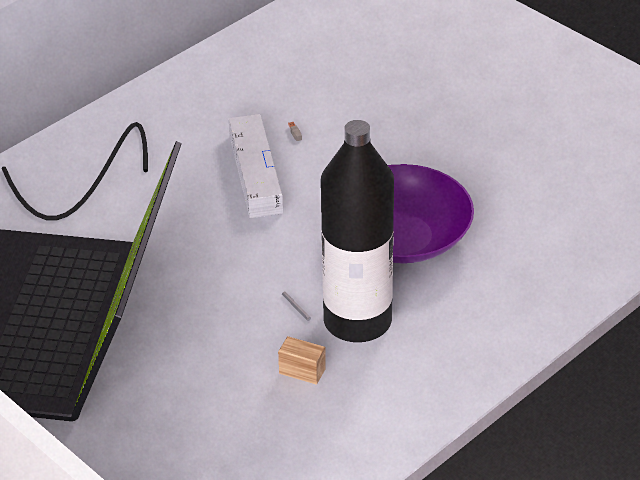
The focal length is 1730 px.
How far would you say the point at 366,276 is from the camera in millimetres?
2118

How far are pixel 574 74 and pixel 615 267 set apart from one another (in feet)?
1.394

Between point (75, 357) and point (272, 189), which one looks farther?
point (272, 189)

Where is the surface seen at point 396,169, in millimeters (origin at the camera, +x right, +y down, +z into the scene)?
(105, -97, 2377)

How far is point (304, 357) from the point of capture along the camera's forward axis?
6.947 ft

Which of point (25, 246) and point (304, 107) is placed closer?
point (25, 246)

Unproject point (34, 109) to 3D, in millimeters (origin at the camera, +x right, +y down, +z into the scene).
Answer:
(-441, -201, 2677)

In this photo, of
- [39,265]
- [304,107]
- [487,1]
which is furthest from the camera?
[487,1]

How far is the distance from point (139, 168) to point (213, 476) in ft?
1.909

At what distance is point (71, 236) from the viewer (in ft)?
7.657

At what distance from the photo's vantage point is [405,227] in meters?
2.348

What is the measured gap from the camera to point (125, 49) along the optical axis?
275.9cm

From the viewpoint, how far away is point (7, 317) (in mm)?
2220

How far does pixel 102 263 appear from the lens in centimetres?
229.3

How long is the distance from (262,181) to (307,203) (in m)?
0.071

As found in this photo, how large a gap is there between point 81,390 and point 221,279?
11.35 inches

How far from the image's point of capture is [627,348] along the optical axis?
3333 millimetres
